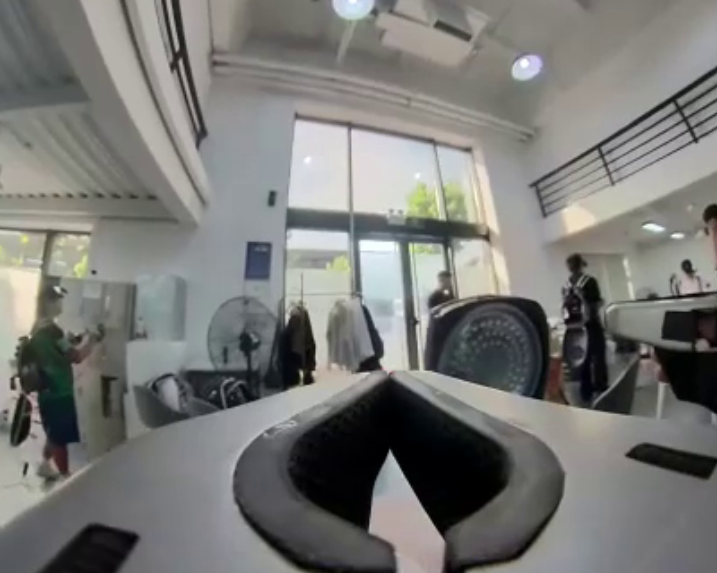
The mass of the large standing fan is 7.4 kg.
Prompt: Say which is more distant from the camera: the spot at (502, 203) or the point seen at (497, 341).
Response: spot at (502, 203)

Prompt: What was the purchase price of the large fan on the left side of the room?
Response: The photo does not show its price.

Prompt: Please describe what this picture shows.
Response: The picture shows a bright, high-ceilinged room with tall windows, a large fan, clothes hanging on a rack and several people standing, viewed from behind a dark gripper above a pale surface.

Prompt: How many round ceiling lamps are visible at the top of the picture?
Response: Two.

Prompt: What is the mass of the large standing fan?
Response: 7.4 kg.

